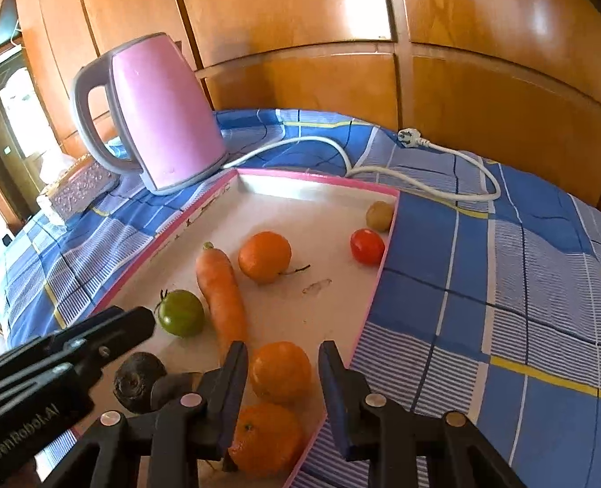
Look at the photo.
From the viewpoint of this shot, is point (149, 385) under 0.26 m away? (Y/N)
Y
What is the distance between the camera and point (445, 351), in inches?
About 6.0 in from the camera.
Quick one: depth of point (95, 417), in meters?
The depth is 0.125 m.
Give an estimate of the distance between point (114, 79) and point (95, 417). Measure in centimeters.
Roughly 37.7 cm.
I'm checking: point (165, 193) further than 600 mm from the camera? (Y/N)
N
